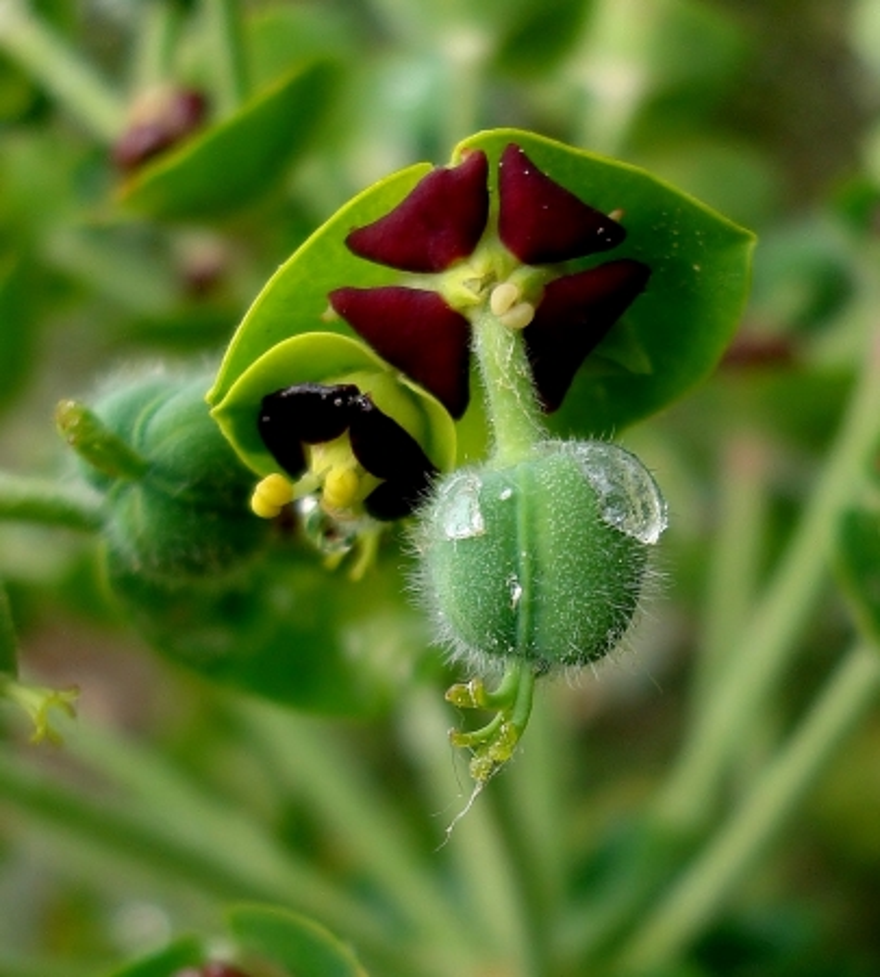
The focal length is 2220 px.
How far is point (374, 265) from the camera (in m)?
0.062
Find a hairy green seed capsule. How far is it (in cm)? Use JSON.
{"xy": [539, 556], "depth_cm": 5.5}
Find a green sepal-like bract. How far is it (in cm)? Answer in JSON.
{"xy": [622, 357], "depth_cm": 6.5}
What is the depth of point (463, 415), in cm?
6.3
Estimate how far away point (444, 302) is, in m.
0.061
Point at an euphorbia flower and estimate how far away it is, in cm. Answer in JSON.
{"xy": [489, 274], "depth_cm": 6.1}
